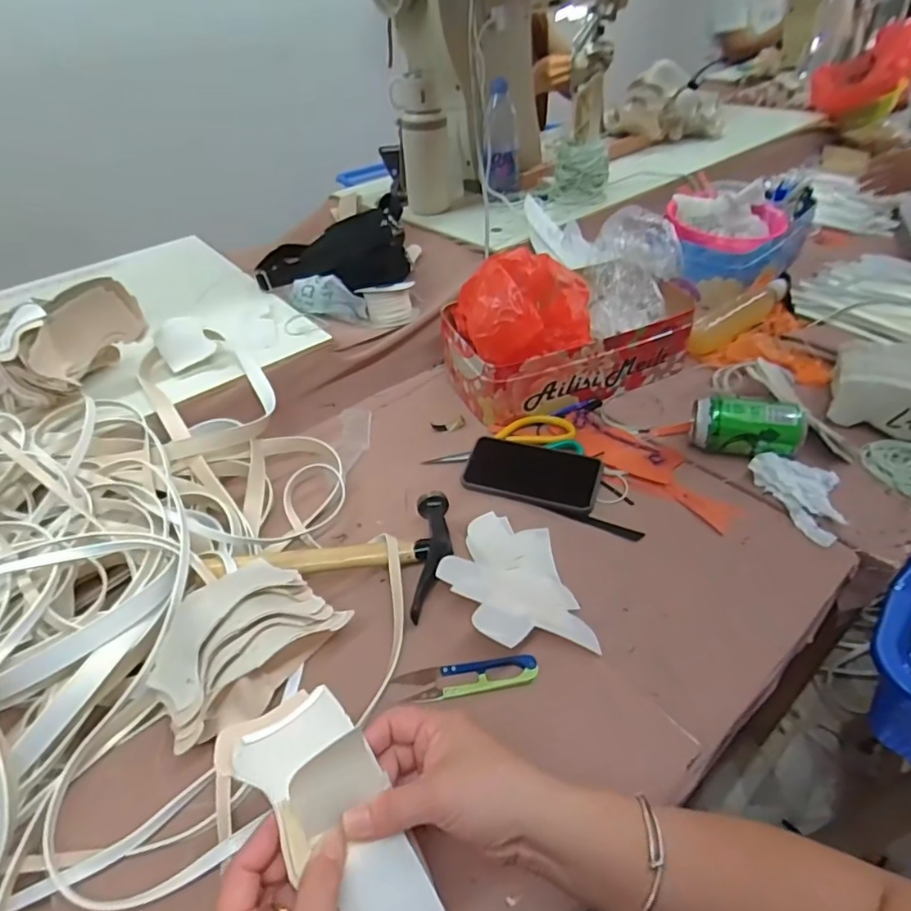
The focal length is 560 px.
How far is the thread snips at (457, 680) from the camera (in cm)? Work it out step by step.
Edges: (395, 685), (536, 660)
True size parallel to the image plane ≈ 11.9 cm
Size in the image = √((536 − 395)² + (685 − 660)²) = 143 px
Depth = focal length × true size ÷ size in the image = 560 × 11.9 ÷ 143 = 46.6 cm
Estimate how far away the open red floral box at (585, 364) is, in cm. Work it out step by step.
Edges: (443, 354), (691, 332)
True size parallel to the image plane ≈ 35.1 cm
Size in the image = √((691 − 443)² + (354 − 332)²) = 249 px
Depth = focal length × true size ÷ size in the image = 560 × 35.1 ÷ 249 = 78.9 cm
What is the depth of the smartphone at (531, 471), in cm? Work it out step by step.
Edges: (468, 458), (598, 489)
True size parallel to the image plane ≈ 15.7 cm
Size in the image = √((598 − 468)² + (489 − 458)²) = 134 px
Depth = focal length × true size ÷ size in the image = 560 × 15.7 ÷ 134 = 65.6 cm
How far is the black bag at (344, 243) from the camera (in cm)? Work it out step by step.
Edges: (258, 282), (402, 211)
True size parallel to the image plane ≈ 25.6 cm
Size in the image = √((402 − 258)² + (282 − 211)²) = 161 px
Depth = focal length × true size ÷ size in the image = 560 × 25.6 ÷ 161 = 89.0 cm
